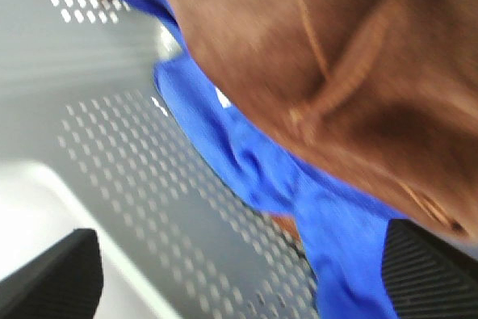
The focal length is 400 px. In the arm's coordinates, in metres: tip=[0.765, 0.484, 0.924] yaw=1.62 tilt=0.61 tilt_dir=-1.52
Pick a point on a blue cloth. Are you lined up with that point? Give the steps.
Blue cloth: pixel (342, 222)
Spot straight below the gripper: (339, 164)
Offset right in the image ≈ -0.004 m
Offset up in the image ≈ -0.050 m
Image right, in the arm's axes = (cos(yaw), sin(yaw)) = (cos(1.62), sin(1.62)) = (-0.049, 0.999)
Image up, in the arm's axes = (-sin(yaw), cos(yaw)) = (-0.999, -0.049)
Move = offset right * image right + offset up * image up = -0.004 * (-0.049, 0.999) + (-0.050) * (-0.999, -0.049) = (0.050, -0.002) m
New position = tip + move = (0.765, 0.484) + (0.050, -0.002) = (0.815, 0.482) m
Length of the move = sqrt(0.050^2 + (-0.002)^2) = 0.050 m
Lined up (within 0.02 m)? 0.050 >= 0.02, so no
